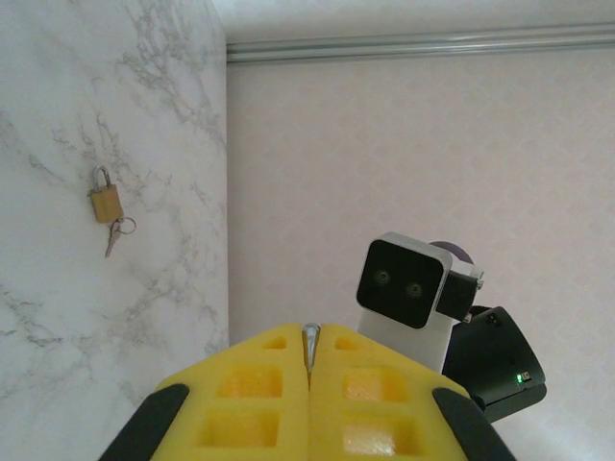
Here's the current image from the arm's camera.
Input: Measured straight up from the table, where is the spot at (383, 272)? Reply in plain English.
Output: It's 20.2 cm up.
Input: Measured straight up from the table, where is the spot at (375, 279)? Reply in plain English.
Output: It's 19.8 cm up.
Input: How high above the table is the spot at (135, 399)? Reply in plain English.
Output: Its height is 0.0 cm.
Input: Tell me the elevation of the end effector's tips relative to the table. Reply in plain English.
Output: The drop is 16.5 cm.
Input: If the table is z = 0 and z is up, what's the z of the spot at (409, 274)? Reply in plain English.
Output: Its height is 21.4 cm.
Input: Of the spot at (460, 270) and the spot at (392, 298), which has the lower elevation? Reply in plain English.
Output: The spot at (392, 298) is lower.
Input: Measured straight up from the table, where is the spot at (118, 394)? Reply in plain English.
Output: It's 0.0 cm up.
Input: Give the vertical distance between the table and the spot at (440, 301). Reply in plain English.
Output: Its height is 22.9 cm.
